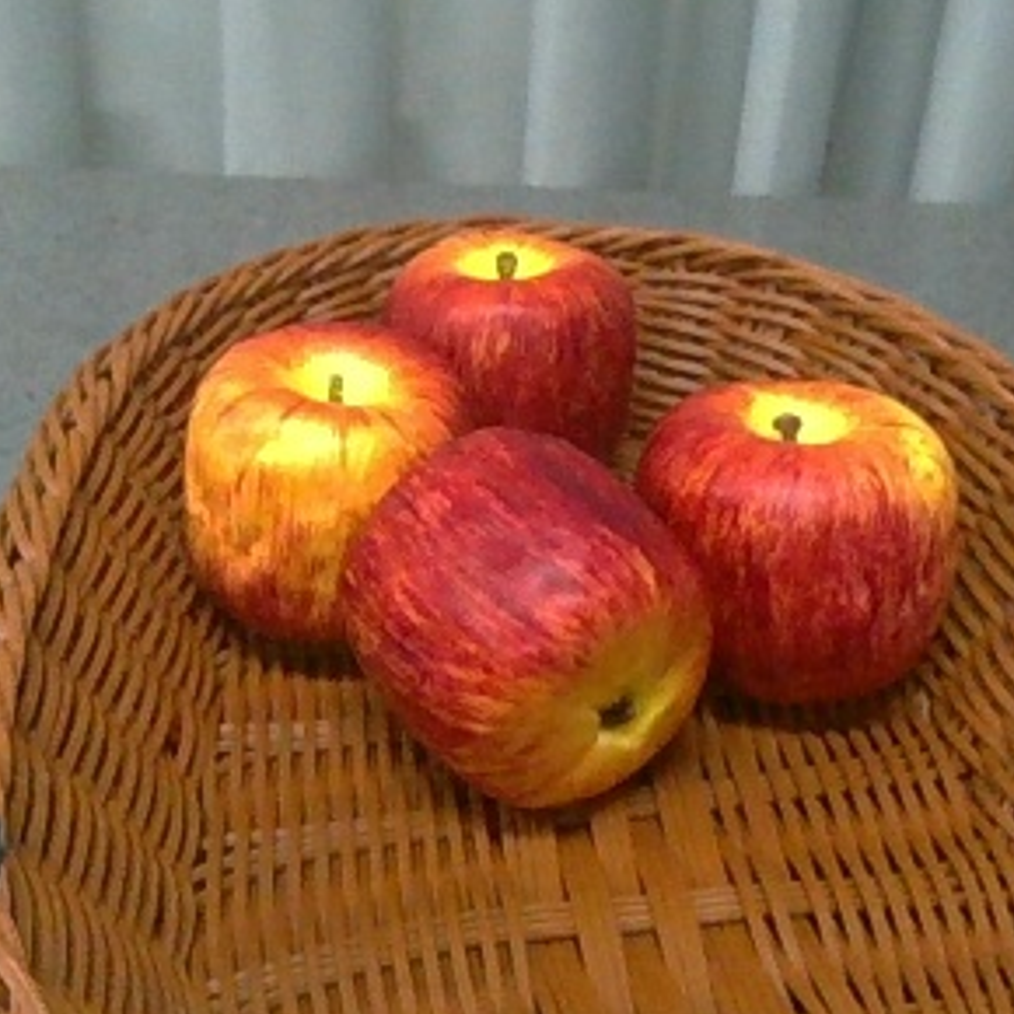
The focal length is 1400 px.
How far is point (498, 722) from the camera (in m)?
0.259
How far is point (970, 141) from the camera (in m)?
0.643
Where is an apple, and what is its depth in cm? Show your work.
Pixel: (529, 624)
Edges: (395, 486), (659, 750)
Span in pixels = √((659 - 395)² + (750 - 486)²) = 373 px
Actual span ≈ 7.4 cm
Distance from the camera = focal length × actual span / span in pixels = 1400 × 7.4 / 373 = 27.8 cm
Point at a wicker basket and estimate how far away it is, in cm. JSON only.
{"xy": [823, 991], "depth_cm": 25.1}
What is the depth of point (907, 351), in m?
0.370
